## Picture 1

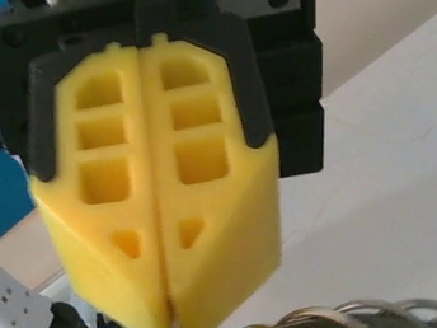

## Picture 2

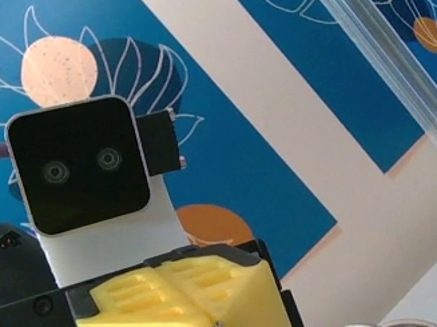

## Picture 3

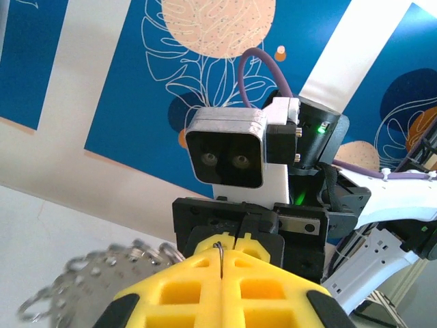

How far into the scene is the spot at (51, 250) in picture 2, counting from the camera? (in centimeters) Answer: Approximately 17.8 cm.
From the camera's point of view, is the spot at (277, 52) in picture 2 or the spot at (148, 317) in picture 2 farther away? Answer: The spot at (277, 52) in picture 2.
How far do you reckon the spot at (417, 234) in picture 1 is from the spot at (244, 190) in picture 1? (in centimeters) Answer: Approximately 44.2 cm.
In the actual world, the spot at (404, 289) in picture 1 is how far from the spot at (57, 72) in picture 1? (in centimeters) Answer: Approximately 42.5 cm.
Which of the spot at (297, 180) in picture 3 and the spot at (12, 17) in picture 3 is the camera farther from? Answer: The spot at (12, 17) in picture 3.
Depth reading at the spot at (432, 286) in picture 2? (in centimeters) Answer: Approximately 72.3 cm.
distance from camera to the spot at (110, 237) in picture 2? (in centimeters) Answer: Approximately 18.3 cm.
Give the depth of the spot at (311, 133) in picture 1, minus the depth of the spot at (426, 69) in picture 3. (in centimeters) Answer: -47.6 cm.
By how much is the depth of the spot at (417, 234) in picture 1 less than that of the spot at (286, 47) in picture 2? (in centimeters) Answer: 30.1 cm.
